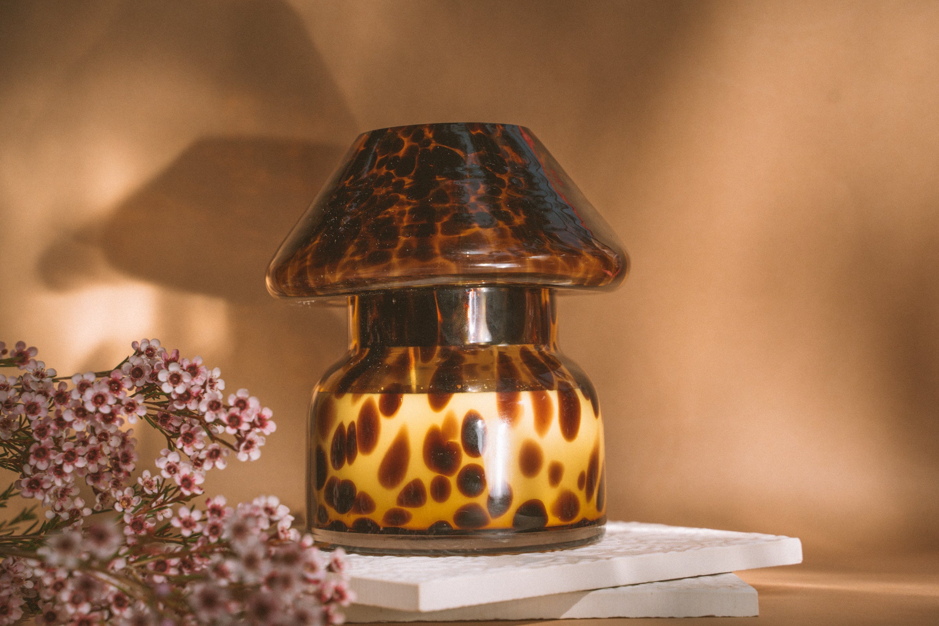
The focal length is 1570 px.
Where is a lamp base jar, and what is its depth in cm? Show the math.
Position in the image: (456, 427)
Edge pixels: (310, 421), (600, 436)
Span in pixels = √((600 - 310)² + (436 - 421)²) = 290 px
Actual span ≈ 11.8 cm
Depth = focal length · actual span / span in pixels = 1570 · 11.8 / 290 = 63.9 cm
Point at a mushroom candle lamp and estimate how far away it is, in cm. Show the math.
Position in the image: (452, 344)
Edge pixels: (440, 127), (459, 551)
Span in pixels = √((459 - 440)² + (551 - 127)²) = 424 px
Actual span ≈ 17.2 cm
Depth = focal length · actual span / span in pixels = 1570 · 17.2 / 424 = 63.7 cm
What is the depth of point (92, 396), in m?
0.589
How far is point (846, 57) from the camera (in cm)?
83.4
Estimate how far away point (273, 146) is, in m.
0.845
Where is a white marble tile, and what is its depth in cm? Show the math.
Position in the image: (566, 567)
Edge pixels: (352, 586), (799, 544)
Span in pixels = √((799 - 352)² + (586 - 544)²) = 449 px
Actual span ≈ 17.3 cm
Depth = focal length · actual span / span in pixels = 1570 · 17.3 / 449 = 60.5 cm
